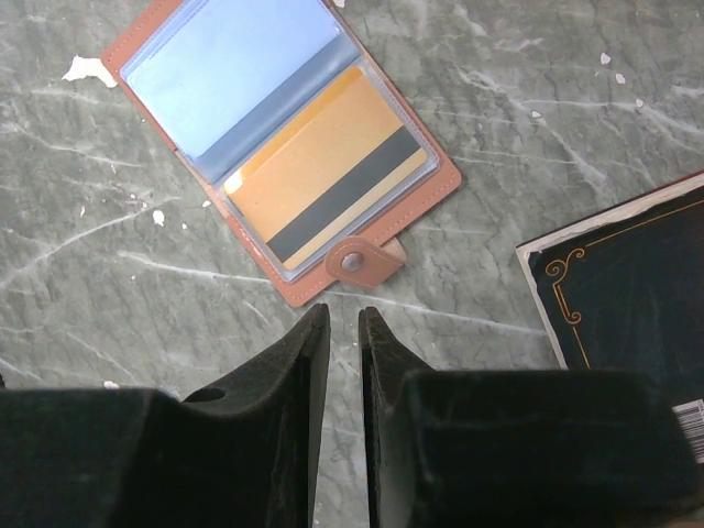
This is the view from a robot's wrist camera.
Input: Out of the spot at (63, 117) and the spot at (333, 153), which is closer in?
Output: the spot at (333, 153)
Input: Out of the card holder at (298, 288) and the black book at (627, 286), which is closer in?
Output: the black book
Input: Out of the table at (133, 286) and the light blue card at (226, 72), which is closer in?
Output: the light blue card
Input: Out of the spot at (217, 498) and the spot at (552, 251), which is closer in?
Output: the spot at (217, 498)
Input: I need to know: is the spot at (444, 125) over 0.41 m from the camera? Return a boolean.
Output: false
